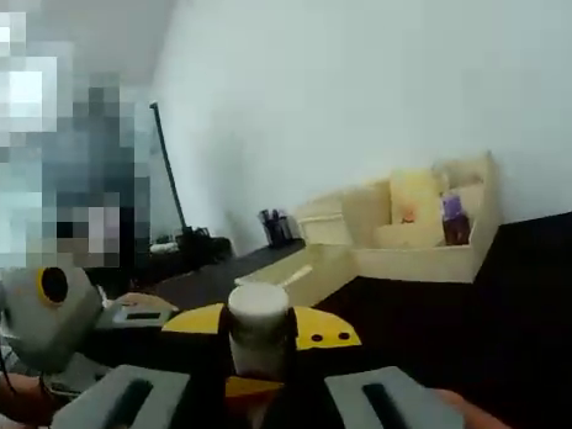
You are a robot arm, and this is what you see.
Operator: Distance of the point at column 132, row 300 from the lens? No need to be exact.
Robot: 16 cm
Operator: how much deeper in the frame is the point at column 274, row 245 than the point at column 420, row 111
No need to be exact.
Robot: 48 cm
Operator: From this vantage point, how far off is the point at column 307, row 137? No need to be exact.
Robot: 76 cm
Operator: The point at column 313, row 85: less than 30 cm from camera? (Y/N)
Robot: N
